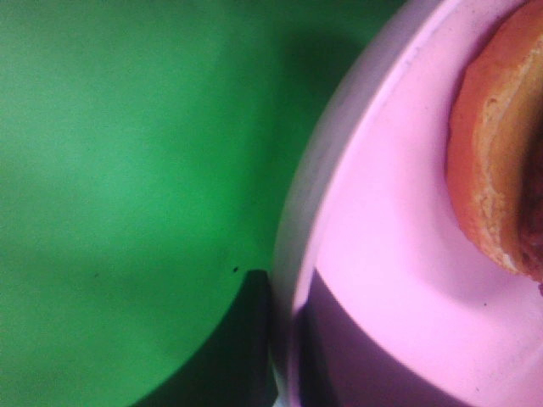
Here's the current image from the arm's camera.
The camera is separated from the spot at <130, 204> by 6.9 in.
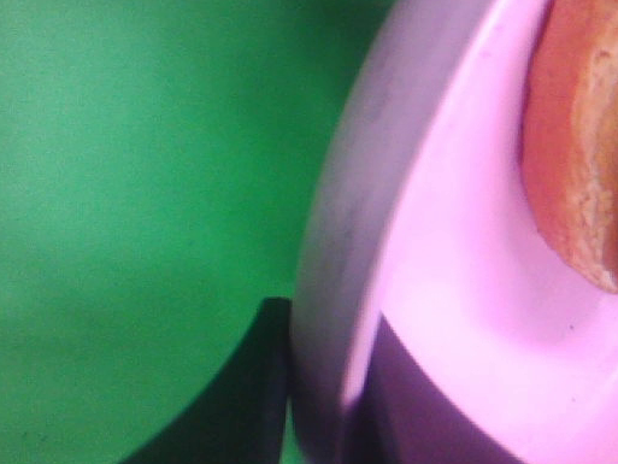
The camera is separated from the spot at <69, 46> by 6.6 in.
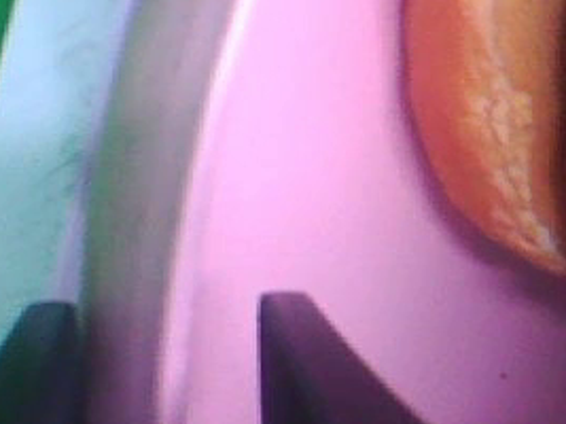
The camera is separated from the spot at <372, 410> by 3.7 in.
